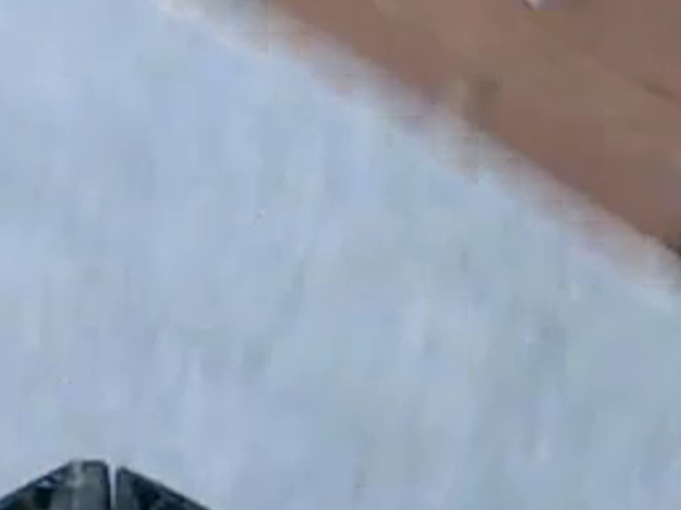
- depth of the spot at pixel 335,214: 35.8 centimeters
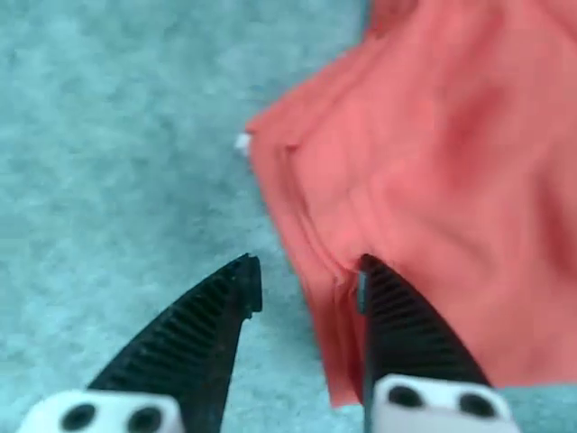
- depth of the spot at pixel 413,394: 7.9 centimeters
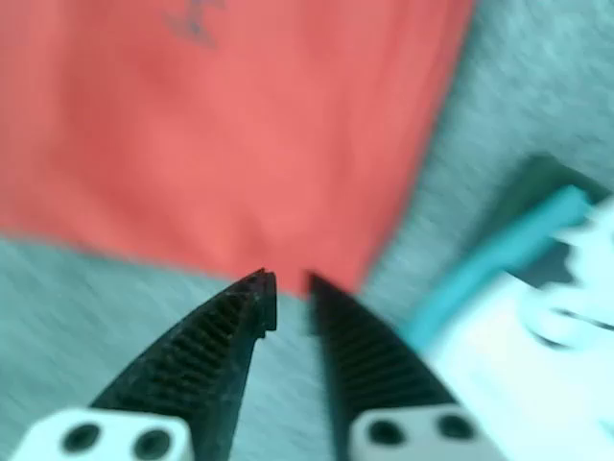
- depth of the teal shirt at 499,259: 18.0 centimeters
